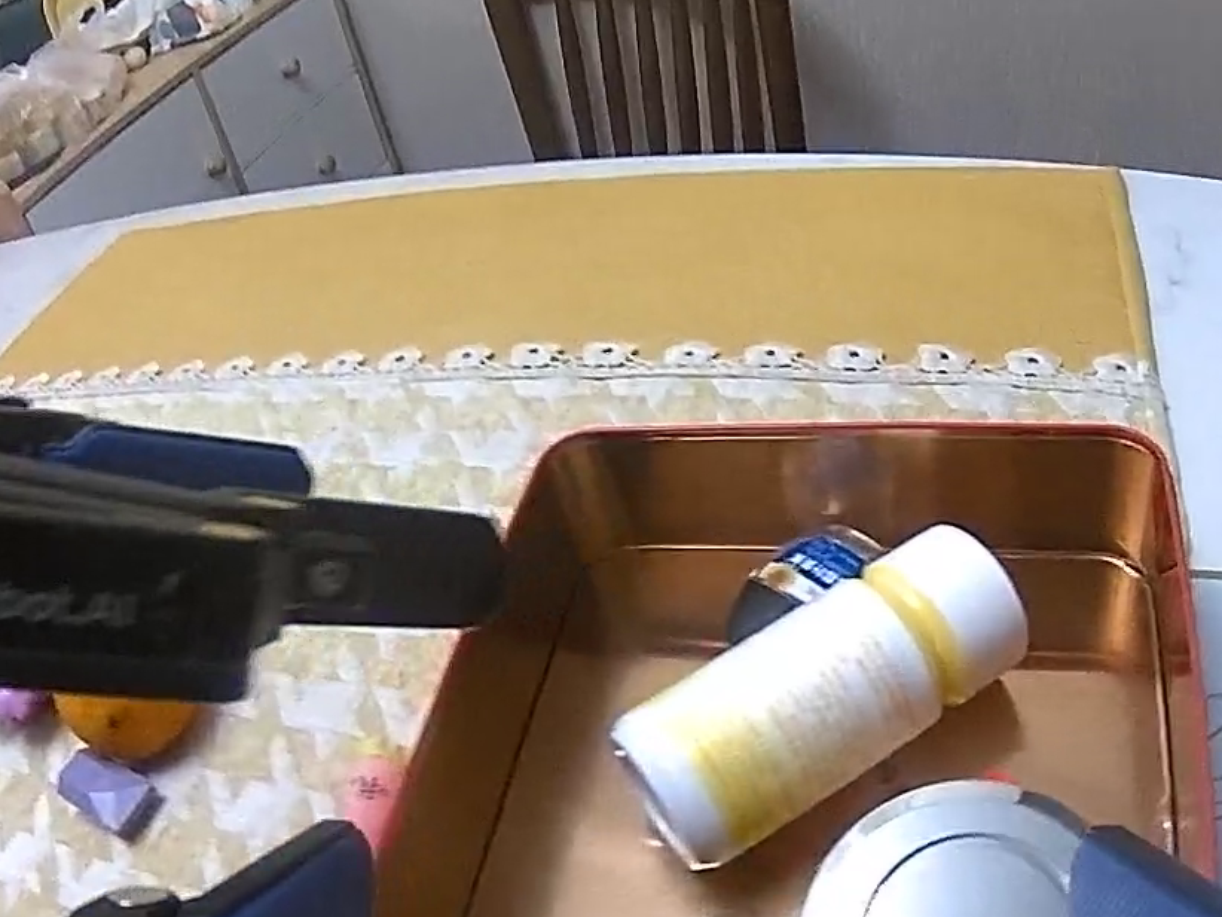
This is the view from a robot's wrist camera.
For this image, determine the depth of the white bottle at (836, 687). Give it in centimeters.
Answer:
26.8
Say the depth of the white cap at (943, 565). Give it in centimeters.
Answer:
28.4
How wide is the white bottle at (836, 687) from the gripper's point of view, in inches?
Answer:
1.7
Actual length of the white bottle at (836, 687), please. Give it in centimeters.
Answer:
11.0
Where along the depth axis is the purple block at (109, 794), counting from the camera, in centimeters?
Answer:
32.8
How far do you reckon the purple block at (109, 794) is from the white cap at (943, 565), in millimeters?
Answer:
280
